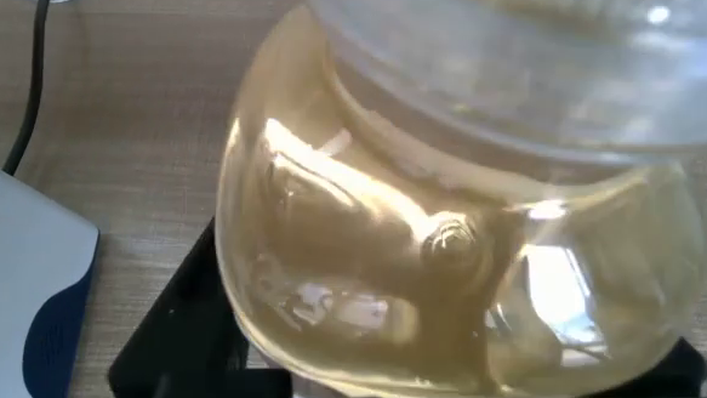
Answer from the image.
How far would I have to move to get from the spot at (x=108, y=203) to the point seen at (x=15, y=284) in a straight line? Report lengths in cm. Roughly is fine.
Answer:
7 cm
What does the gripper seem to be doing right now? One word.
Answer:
Holding
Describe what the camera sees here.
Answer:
A clear, rounded container of pale yellow liquid fills most of the view above a wood-look surface, with black gripper parts below it and a white and dark blue object at the left edge.
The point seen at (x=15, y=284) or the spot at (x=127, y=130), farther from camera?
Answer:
the spot at (x=127, y=130)
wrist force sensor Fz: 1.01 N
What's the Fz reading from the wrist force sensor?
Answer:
The wrist force sensor reads 1.01 N on Fz.
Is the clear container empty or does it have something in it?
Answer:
has yellowish liquid in it
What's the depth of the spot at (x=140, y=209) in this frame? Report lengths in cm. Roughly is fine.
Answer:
20 cm
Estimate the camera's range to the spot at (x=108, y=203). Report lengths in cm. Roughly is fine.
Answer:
20 cm
